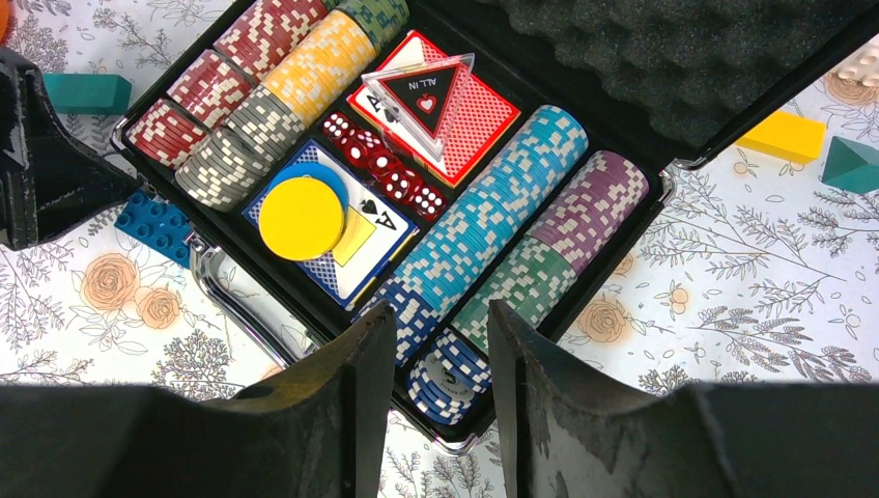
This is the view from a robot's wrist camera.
Prompt: Which one is more distant from the lens: the yellow disc at (301, 212) or the teal brick at (83, 93)?
Response: My answer is the teal brick.

Prompt: What is the direct line distance between the blue disc at (312, 170) and the teal brick at (83, 93)? A rough figure will do.
Response: It comes to 189 millimeters.

Prompt: What's the actual width across the yellow disc at (301, 212)? A rough figure will do.
Response: 50 millimeters

Prompt: depth of the blue brick at (150, 220)
A rough figure will do.
Response: It's about 297 millimeters away.

